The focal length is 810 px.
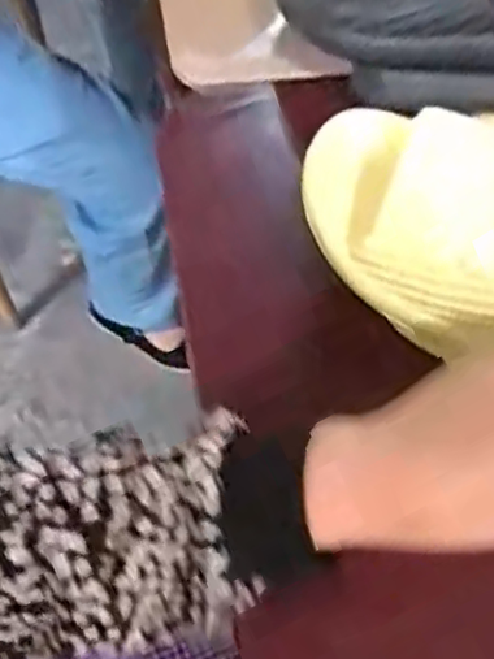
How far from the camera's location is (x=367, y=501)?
32.6cm

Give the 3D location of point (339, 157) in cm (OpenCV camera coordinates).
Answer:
(5.0, -8.7, 44.8)

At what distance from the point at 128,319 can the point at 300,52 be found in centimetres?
73.6

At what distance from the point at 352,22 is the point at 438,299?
0.197m

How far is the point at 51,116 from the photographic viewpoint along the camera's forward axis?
0.945 m

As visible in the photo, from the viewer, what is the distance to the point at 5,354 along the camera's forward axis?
1.368m

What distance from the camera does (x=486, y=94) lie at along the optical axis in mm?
488

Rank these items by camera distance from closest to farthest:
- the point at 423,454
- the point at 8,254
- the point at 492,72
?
the point at 423,454, the point at 492,72, the point at 8,254

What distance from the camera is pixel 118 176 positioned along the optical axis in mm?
965

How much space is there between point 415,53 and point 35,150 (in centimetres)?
55.7

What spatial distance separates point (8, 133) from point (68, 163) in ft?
0.219

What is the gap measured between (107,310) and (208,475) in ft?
3.118

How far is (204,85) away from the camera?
22.19 inches

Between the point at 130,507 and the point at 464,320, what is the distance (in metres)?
0.191

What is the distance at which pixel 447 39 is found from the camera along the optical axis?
479 mm

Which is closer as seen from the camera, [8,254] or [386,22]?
[386,22]

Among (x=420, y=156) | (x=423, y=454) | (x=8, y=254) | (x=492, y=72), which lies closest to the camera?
(x=423, y=454)

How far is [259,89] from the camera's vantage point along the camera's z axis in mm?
561

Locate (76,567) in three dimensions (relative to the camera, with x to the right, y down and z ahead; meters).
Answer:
(-0.073, 0.102, 0.339)

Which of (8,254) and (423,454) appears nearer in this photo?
(423,454)

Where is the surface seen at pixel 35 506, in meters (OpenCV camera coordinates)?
(-0.089, 0.076, 0.344)

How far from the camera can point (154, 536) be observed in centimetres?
33.5
